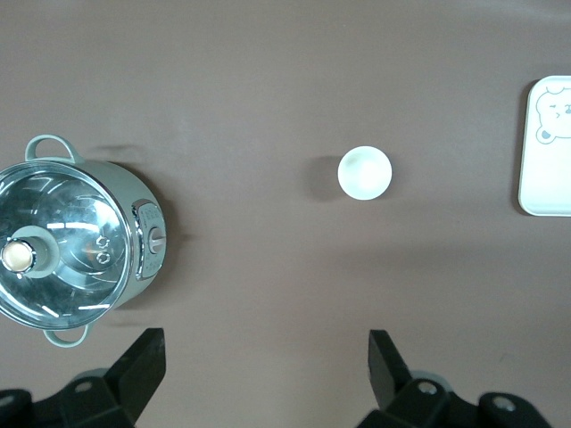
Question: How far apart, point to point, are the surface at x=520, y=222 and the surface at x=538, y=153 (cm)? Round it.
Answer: 11cm

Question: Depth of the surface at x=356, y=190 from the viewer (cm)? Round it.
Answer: 50cm

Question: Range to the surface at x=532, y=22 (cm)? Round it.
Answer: 54cm

